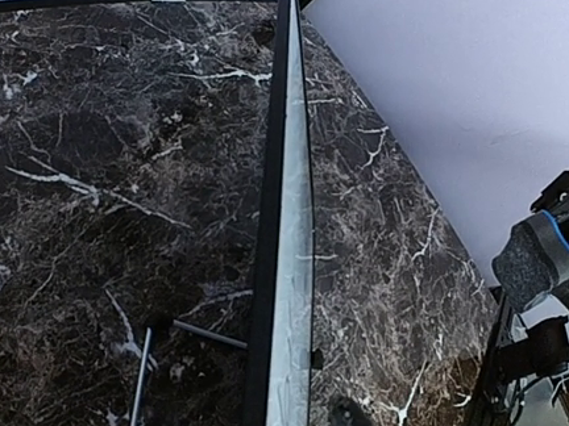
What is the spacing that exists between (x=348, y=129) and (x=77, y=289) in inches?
19.57

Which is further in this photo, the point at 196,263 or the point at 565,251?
the point at 196,263

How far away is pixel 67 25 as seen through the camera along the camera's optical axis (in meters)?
0.400

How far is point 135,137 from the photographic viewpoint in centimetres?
40.2

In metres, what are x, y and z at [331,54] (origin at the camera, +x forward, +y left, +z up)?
(0.788, -0.088, 0.287)

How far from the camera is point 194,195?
0.422m

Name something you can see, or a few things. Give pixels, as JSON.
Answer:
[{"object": "eraser", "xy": [568, 246]}]

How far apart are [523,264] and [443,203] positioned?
2.239 ft

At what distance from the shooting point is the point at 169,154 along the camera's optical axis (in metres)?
0.423

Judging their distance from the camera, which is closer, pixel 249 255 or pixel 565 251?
pixel 565 251

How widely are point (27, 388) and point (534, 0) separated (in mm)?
873

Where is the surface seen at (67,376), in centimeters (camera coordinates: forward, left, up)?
(27.0, 14.5, -11.4)

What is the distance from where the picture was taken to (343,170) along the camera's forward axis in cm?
62.3

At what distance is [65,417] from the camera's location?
0.256 metres

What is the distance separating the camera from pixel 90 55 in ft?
1.328

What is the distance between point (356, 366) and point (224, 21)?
1.595 feet

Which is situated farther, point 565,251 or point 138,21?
point 138,21

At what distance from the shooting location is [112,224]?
349 millimetres
